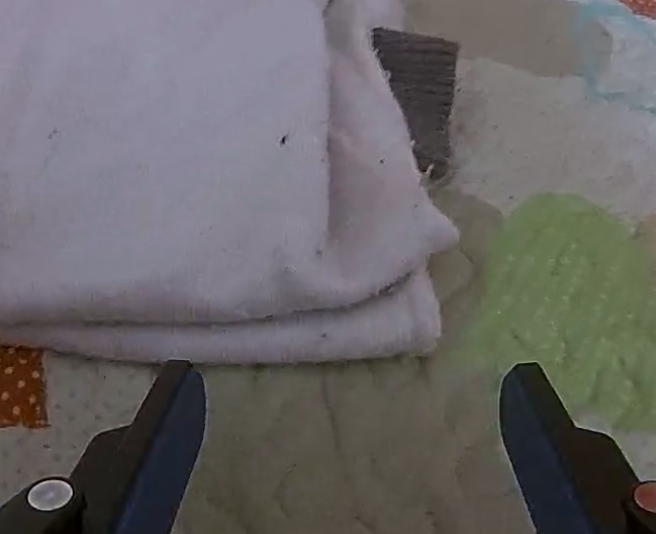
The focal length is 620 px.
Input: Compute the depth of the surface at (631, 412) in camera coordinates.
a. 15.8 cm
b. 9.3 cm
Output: a.
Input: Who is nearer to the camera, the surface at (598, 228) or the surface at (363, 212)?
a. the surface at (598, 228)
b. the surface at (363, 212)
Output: b.
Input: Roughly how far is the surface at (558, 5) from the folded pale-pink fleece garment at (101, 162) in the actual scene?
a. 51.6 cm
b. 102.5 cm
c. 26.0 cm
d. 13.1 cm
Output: c.
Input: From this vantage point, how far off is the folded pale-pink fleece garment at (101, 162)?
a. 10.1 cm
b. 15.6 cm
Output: b.
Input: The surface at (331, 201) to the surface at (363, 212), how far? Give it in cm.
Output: 0.9 cm
